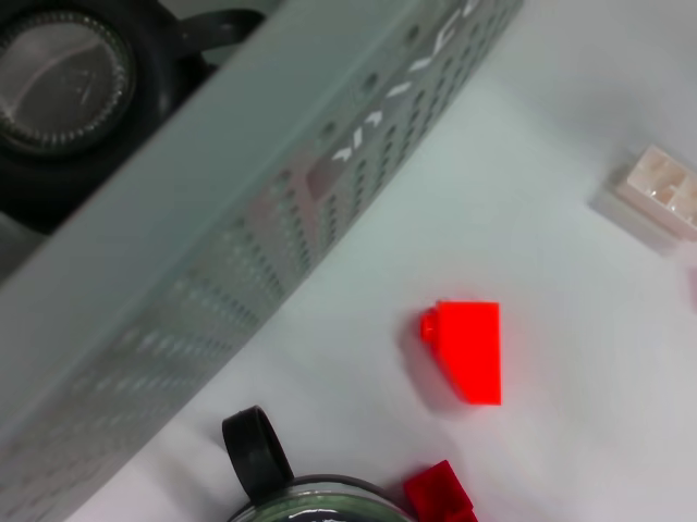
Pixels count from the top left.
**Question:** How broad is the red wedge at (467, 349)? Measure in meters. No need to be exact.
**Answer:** Probably around 0.02 meters.

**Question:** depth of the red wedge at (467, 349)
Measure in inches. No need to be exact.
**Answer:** Estimated at 8 inches.

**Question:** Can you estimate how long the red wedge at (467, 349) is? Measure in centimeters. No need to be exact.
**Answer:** It comes to about 3 centimeters.

